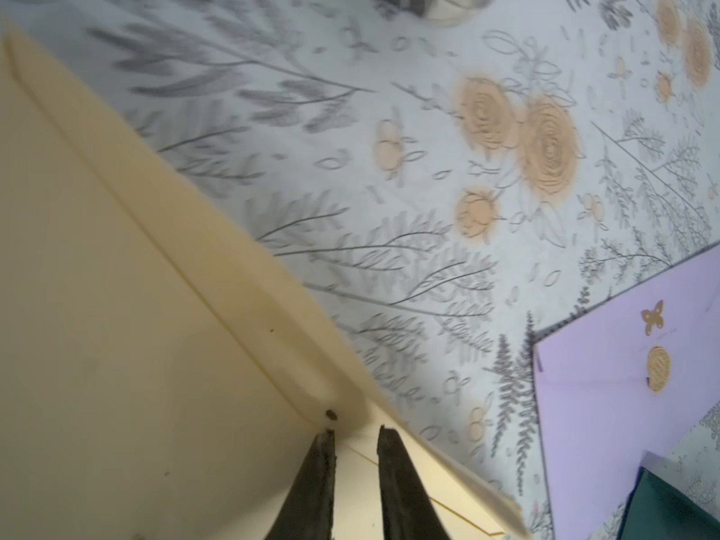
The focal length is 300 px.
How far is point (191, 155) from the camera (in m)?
0.08
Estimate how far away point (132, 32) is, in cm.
7.5
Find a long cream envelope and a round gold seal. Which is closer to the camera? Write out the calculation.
Long cream envelope: at (134, 370), depth ≈ 7.4 cm
Round gold seal: at (659, 357), depth ≈ 18.7 cm
Comparison: 7.4 < 18.7
Closer to the camera: long cream envelope
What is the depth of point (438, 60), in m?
0.11
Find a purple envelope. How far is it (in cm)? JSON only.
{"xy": [608, 420], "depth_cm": 16.5}
